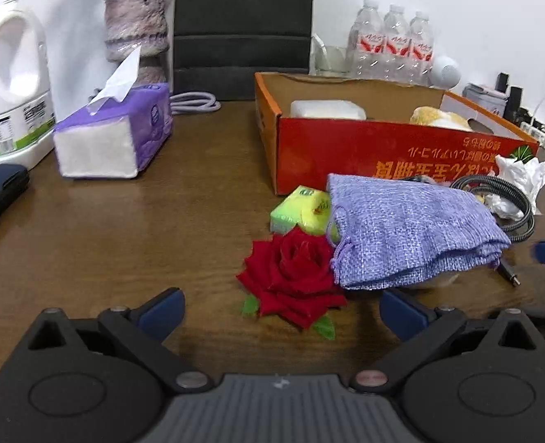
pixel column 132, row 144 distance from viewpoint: 26.5 centimeters
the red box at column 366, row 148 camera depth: 24.4 centimeters
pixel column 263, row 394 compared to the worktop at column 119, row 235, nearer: pixel column 263, row 394
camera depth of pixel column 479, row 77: 62.2 centimeters
